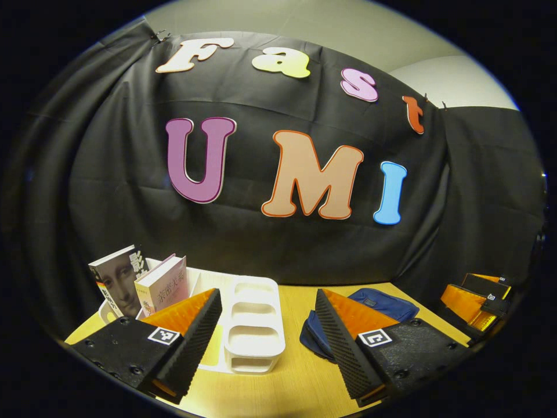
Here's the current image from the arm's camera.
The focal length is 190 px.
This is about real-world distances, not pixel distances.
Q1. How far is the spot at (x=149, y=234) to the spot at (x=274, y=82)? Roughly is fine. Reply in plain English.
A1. Looks like 76 cm.

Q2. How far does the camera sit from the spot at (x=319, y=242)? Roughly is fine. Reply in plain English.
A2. About 64 cm.

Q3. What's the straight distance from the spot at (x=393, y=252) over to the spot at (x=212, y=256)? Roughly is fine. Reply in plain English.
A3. Roughly 75 cm in a straight line.

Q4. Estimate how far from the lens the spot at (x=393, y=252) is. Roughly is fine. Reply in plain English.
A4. About 68 cm.

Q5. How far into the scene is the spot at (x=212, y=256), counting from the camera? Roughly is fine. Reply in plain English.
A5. 63 cm.

